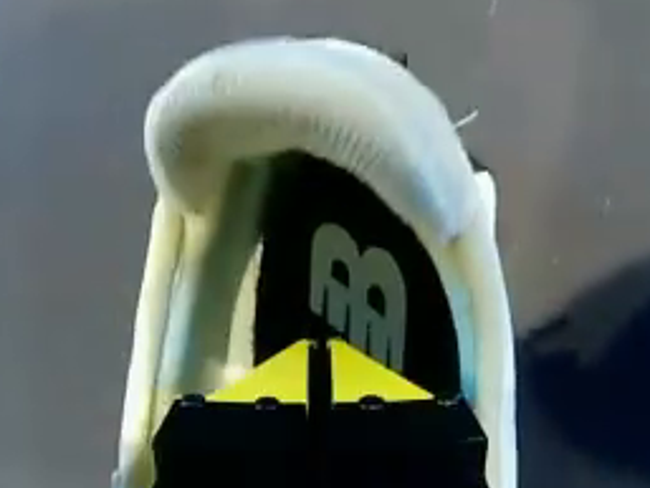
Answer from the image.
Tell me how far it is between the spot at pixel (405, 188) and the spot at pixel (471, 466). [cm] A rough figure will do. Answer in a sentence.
I get 4 cm.
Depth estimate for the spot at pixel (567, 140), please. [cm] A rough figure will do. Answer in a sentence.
The camera is 17 cm from the spot at pixel (567, 140).
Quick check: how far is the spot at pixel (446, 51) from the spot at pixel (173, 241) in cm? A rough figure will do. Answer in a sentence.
The distance is about 13 cm.
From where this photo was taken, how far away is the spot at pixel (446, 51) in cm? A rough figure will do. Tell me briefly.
Looks like 18 cm.
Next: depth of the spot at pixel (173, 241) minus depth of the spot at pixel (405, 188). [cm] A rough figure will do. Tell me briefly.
3 cm more distance.
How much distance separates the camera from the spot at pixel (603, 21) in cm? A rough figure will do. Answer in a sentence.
The camera is 17 cm from the spot at pixel (603, 21).
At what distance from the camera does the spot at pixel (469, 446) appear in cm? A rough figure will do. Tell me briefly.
Roughly 8 cm from the viewpoint.
